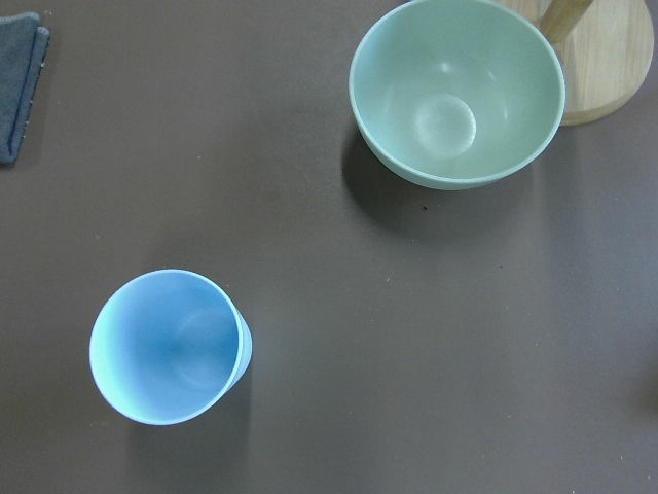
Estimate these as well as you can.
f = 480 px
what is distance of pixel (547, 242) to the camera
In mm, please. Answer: 329 mm
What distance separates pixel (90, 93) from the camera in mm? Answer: 368 mm
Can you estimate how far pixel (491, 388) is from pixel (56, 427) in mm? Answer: 285 mm
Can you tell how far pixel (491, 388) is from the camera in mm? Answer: 307 mm
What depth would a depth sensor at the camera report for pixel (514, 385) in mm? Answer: 307 mm
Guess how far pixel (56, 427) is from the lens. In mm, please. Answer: 309 mm
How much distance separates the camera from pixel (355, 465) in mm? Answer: 298 mm
